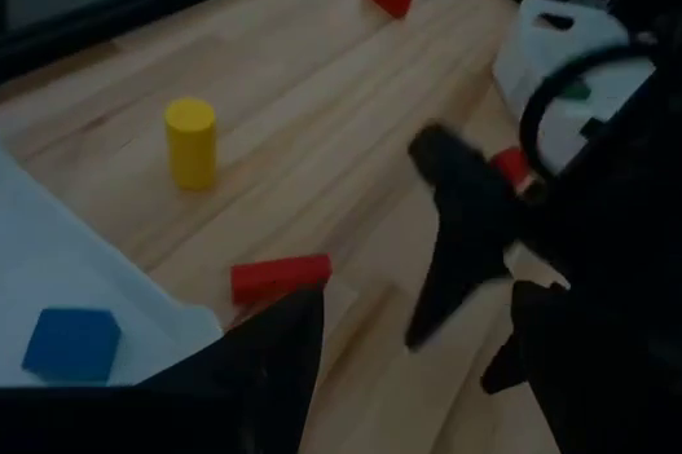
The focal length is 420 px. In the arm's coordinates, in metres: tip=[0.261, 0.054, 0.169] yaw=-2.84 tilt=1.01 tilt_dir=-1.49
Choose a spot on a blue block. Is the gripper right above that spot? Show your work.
Blue block: at (75, 338)
Where the gripper would land: (302, 426)
Offset right in the picture ≈ -0.121 m
Offset up in the picture ≈ 0.028 m
Picture right, in the arm's axes = (cos(yaw), sin(yaw)) = (cos(-2.84), sin(-2.84)) = (-0.955, -0.297)
Picture up, in the arm's axes = (-sin(yaw), cos(yaw)) = (0.297, -0.955)
Move = offset right × picture right + offset up × picture up = -0.121 × (-0.955, -0.297) + 0.028 × (0.297, -0.955) = (0.124, 0.009) m
New position = tip + move = (0.261, 0.054) + (0.124, 0.009) = (0.385, 0.063) m
Length of the move = √(0.124² + 0.009²) = 0.124 m
Lined up (within 0.02 m)? 0.124 ≥ 0.02, so no
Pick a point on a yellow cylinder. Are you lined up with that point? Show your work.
Yellow cylinder: at (190, 114)
Where the gripper would land: (302, 426)
Offset right in the picture ≈ -0.099 m
Offset up in the picture ≈ 0.163 m
Picture right, in the arm's axes = (cos(yaw), sin(yaw)) = (cos(-2.84), sin(-2.84)) = (-0.955, -0.297)
Picture up, in the arm's axes = (-sin(yaw), cos(yaw)) = (0.297, -0.955)
Move = offset right × picture right + offset up × picture up = -0.099 × (-0.955, -0.297) + 0.163 × (0.297, -0.955) = (0.143, -0.126) m
New position = tip + move = (0.261, 0.054) + (0.143, -0.126) = (0.404, -0.072) m
Length of the move = √(0.143² + (-0.126)²) = 0.191 m
Lined up (within 0.02 m)? 0.191 ≥ 0.02, so no
